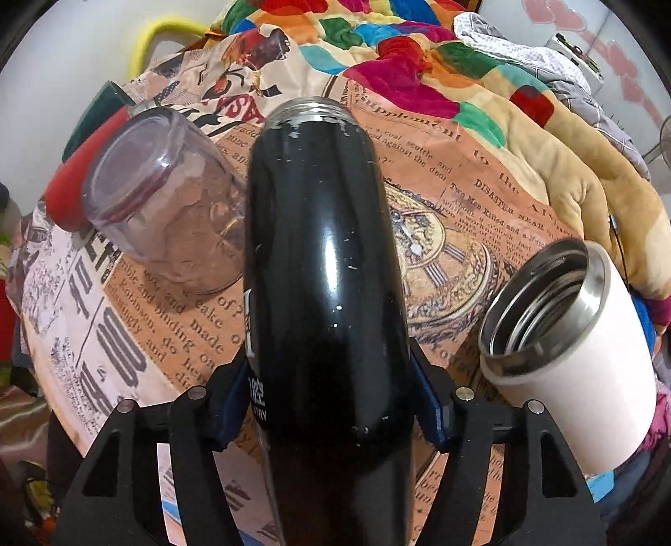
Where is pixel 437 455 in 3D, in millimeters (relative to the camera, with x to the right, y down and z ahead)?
(64, 102, 113)

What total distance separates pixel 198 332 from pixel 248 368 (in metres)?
0.064

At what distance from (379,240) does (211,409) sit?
79 millimetres

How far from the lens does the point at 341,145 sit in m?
0.089

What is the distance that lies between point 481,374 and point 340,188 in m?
0.126

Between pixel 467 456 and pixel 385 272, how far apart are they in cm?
6.3

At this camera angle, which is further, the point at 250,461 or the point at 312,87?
the point at 312,87

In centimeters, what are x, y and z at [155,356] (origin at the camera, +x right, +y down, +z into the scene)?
(-10.8, 4.9, 13.1)

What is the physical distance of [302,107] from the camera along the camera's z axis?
0.095m

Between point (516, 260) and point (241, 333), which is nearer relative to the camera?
point (241, 333)

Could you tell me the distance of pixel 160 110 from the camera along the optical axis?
72mm

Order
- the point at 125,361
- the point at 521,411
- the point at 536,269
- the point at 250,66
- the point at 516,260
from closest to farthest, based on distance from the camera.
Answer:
the point at 521,411, the point at 536,269, the point at 125,361, the point at 516,260, the point at 250,66

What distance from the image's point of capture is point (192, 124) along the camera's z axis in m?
0.078

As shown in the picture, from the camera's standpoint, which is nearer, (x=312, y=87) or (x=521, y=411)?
(x=521, y=411)

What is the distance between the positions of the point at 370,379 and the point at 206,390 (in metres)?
0.054

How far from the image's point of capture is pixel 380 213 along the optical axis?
9.1 centimetres

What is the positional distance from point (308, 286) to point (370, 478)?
2.68 inches

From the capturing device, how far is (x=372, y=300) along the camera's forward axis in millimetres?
80

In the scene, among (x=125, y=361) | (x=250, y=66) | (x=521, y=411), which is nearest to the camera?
(x=521, y=411)

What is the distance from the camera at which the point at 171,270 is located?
0.342 feet

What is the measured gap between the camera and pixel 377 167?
3.90 inches

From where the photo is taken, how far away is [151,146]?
0.068m

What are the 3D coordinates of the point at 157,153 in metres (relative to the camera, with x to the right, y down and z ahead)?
(-0.058, -0.043, 0.067)
